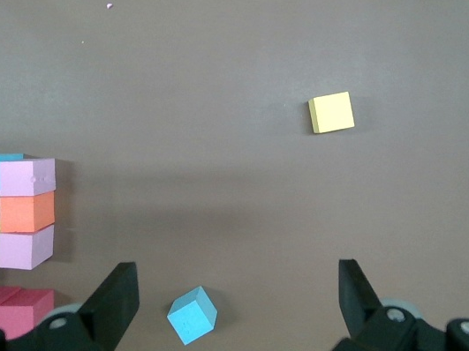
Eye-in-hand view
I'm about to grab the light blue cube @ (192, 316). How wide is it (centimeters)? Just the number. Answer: 7.5
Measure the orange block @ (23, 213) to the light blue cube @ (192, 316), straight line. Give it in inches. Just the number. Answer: 13.3
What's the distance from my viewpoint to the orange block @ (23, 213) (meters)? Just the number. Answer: 0.576
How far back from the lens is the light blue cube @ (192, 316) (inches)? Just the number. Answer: 23.1
